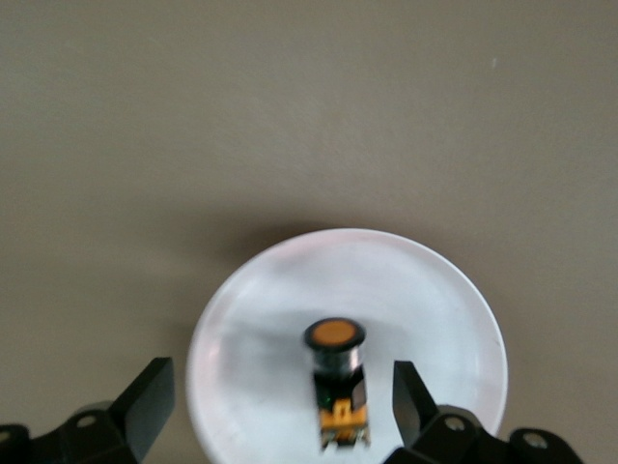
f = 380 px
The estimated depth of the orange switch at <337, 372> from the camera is 195 mm.
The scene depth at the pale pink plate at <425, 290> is 220 mm.
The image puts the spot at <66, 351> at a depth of 241 mm.
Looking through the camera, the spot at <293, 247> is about 213 mm away.
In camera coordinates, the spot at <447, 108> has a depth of 217 mm.
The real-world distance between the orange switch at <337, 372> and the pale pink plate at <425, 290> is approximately 71 mm.
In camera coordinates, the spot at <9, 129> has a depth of 224 mm.
